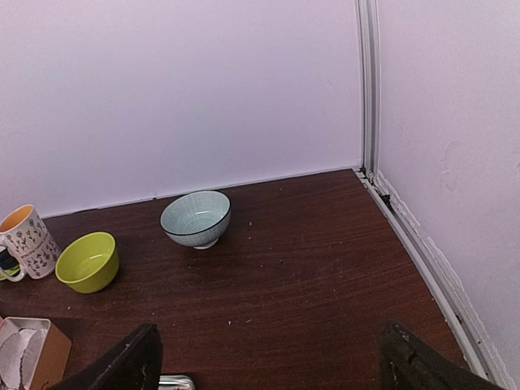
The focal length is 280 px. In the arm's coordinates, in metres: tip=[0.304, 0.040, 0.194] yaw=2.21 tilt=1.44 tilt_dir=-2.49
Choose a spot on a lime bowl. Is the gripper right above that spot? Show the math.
Lime bowl: pixel (87, 266)
Spot straight below the gripper: below the picture
Offset right in the picture ≈ -0.331 m
Offset up in the picture ≈ 0.221 m
Picture right, in the arm's axes = (cos(yaw), sin(yaw)) = (cos(2.21), sin(2.21)) = (-0.597, 0.803)
Picture up, in the arm's axes = (-sin(yaw), cos(yaw)) = (-0.803, -0.597)
Move = offset right * picture right + offset up * picture up = -0.331 * (-0.597, 0.803) + 0.221 * (-0.803, -0.597) = (0.020, -0.398) m
Goal = tip + move = (0.304, 0.040) + (0.020, -0.398) = (0.324, -0.358) m
Length of the move = sqrt(0.020^2 + (-0.398)^2) = 0.399 m
Lined up (within 0.02 m)? 0.399 >= 0.02, so no
